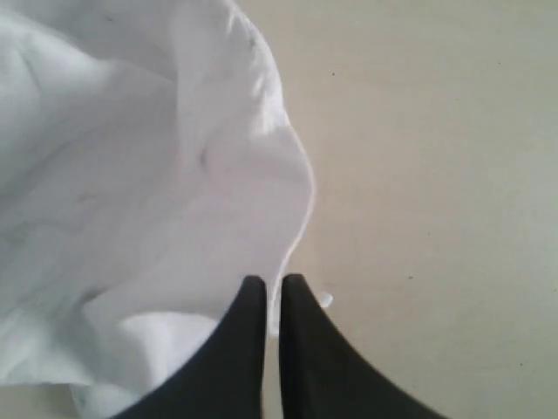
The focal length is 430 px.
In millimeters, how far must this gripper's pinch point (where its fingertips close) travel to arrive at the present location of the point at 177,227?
128

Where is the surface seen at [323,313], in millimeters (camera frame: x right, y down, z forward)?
(10, 27, 95)

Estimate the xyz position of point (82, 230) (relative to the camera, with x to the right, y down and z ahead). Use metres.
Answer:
(-0.102, 0.020, 0.227)

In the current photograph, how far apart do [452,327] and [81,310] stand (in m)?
0.22

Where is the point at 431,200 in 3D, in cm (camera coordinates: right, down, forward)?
(9.5, 0.5, 26.8)

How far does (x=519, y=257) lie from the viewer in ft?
0.93

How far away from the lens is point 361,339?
26.1 centimetres

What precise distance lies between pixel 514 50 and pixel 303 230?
0.588 ft

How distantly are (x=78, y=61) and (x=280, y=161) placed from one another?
0.11 meters

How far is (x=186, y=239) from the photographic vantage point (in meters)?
0.24

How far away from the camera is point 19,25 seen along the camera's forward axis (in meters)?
0.21

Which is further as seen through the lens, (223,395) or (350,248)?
(350,248)

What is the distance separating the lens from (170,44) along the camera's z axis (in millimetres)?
225

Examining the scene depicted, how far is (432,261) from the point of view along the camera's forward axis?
26.9cm

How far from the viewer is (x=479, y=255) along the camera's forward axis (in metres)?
0.28

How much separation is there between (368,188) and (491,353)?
5.36 inches

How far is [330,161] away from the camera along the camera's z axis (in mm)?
253

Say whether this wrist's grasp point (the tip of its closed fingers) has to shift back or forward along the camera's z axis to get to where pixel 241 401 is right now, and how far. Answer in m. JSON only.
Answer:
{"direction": "back", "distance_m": 0.057}

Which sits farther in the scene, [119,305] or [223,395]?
[119,305]

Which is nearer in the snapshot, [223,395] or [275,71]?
[223,395]

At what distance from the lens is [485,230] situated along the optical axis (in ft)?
0.91

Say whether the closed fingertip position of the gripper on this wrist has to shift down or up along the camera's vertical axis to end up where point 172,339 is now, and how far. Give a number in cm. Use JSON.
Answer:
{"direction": "down", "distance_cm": 4.6}

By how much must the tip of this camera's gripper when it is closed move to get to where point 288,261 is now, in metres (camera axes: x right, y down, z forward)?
(0.006, 0.008, 0.128)

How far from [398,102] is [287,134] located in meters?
0.07

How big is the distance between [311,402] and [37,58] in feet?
0.70
